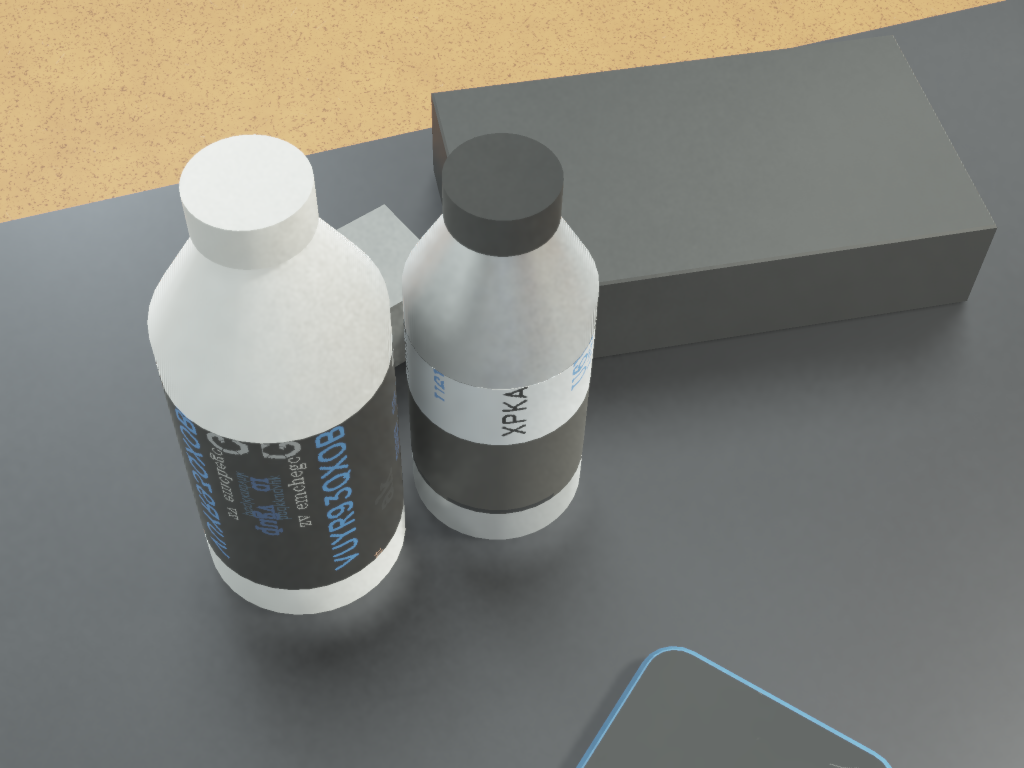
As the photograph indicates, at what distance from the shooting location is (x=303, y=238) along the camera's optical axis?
1.099 ft

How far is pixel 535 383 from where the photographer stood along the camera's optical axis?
1.278 ft

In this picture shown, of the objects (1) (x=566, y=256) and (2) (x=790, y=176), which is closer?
(1) (x=566, y=256)

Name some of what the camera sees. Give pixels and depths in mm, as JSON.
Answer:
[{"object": "bottle", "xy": [280, 382], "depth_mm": 349}]

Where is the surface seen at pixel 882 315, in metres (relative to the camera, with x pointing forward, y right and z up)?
(0.507, 0.127, 0.024)

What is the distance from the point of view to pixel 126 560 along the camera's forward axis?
0.444 metres

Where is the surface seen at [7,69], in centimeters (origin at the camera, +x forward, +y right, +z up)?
(166.6, -56.9, 35.5)

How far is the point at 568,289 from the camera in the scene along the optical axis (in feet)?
1.243

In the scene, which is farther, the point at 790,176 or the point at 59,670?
the point at 790,176

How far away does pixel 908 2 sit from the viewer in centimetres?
176.8

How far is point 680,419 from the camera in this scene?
18.85 inches

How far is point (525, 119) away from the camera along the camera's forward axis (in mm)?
505

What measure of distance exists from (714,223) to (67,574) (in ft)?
0.752

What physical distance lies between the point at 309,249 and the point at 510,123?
0.177 m

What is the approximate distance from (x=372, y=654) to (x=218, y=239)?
0.495ft

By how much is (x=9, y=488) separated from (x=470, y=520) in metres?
0.144

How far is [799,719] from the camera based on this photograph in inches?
16.09

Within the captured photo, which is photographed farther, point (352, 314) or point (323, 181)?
point (323, 181)
